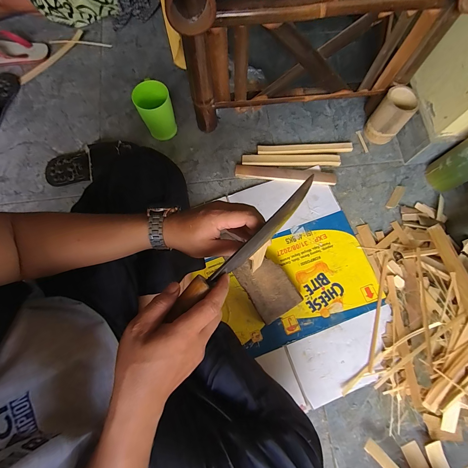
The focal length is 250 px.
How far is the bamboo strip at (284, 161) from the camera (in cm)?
71.2
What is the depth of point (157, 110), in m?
0.639
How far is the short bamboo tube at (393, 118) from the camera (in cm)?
69.2
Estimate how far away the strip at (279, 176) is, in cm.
70.2
